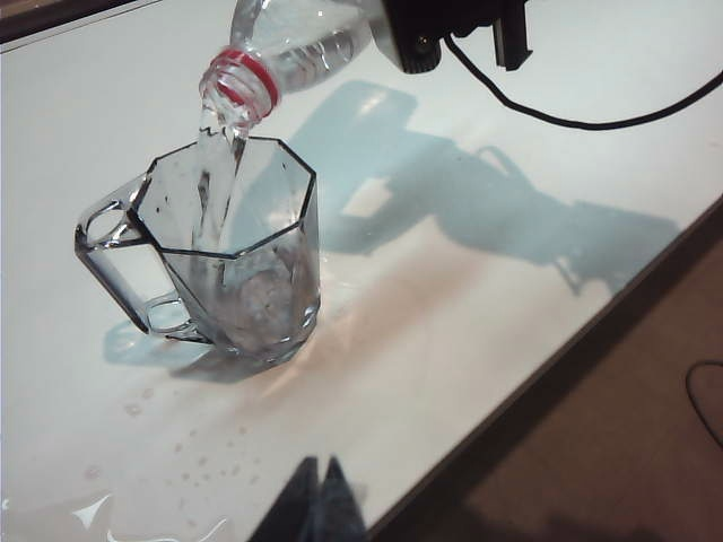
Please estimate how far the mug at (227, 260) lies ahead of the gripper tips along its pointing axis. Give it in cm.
12.6 centimeters forward.

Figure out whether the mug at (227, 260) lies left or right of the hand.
Going by the photo, left.

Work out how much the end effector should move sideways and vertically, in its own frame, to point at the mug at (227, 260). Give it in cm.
Move 5.2 centimeters left and 2.1 centimeters down.

